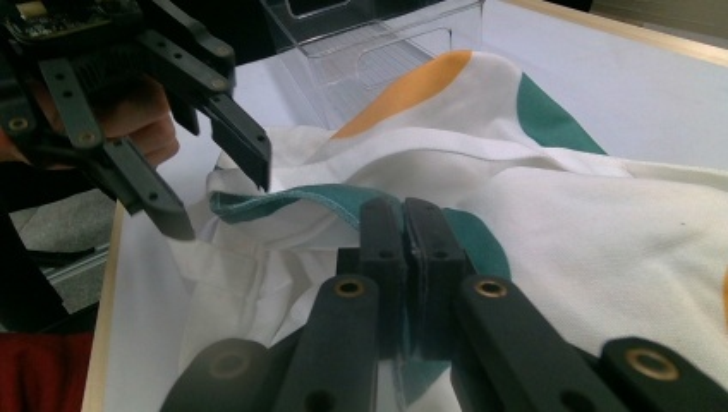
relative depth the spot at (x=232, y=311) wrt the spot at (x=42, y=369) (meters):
-0.085
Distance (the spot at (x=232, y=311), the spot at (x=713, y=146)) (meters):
0.322
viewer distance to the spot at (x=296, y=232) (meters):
0.187
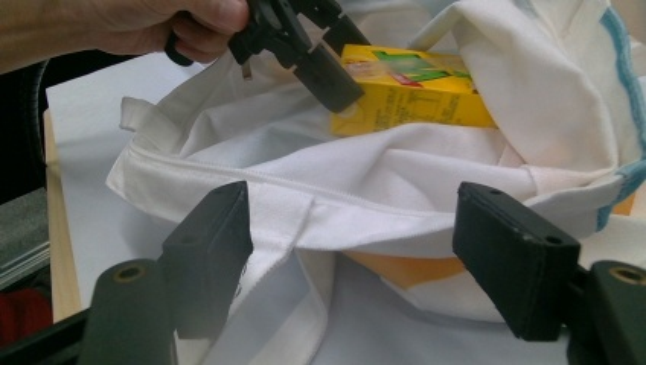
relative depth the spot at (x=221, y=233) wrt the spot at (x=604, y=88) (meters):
-0.057
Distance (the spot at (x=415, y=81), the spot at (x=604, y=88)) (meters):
0.095
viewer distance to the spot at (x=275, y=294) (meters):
0.182
